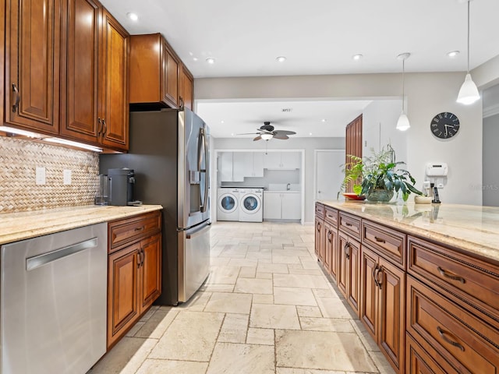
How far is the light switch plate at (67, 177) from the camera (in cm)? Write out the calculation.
Edge pixels: (67, 169), (67, 185)
Physical size ≈ 12.5 cm
Size in pixels = 185 - 169 = 16 px
Focal length ≈ 260 px
Depth = focal length * physical size / size in pixels = 260 * 12.5 / 16 = 203.1 cm
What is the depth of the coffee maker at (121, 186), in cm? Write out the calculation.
Edge pixels: (121, 168), (121, 205)
Physical size ≈ 31.5 cm
Size in pixels = 205 - 168 = 37 px
Depth = focal length * physical size / size in pixels = 260 * 31.5 / 37 = 221.4 cm
